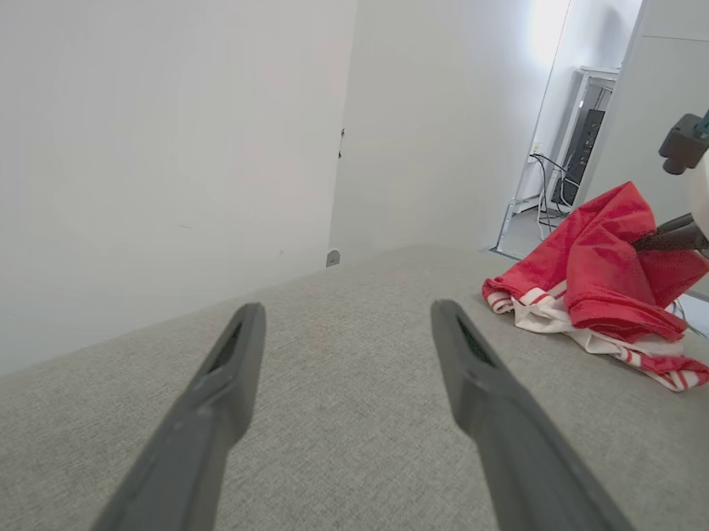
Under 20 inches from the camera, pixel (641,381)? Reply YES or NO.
YES
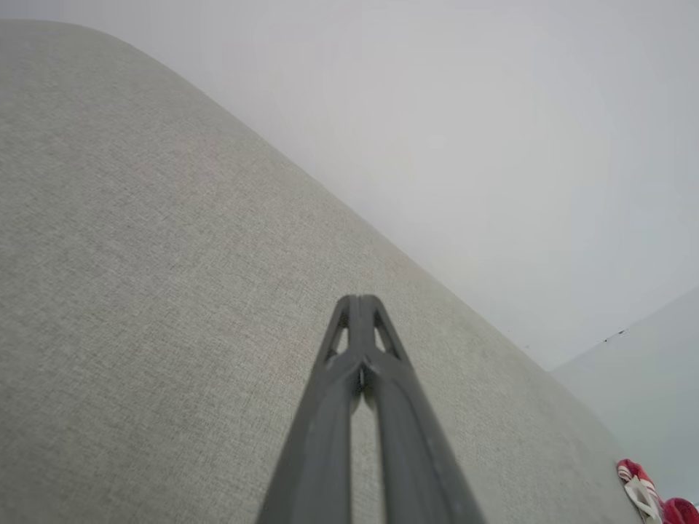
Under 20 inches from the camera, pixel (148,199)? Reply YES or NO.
YES
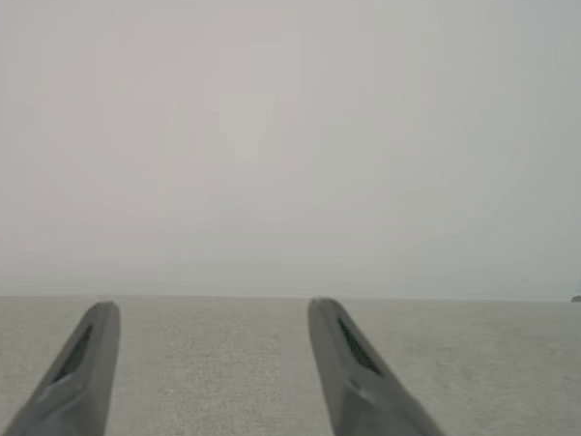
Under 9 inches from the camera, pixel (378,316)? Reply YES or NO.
NO
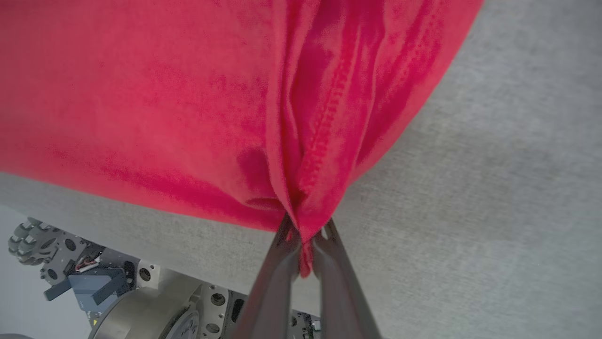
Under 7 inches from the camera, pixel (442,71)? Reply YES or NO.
YES
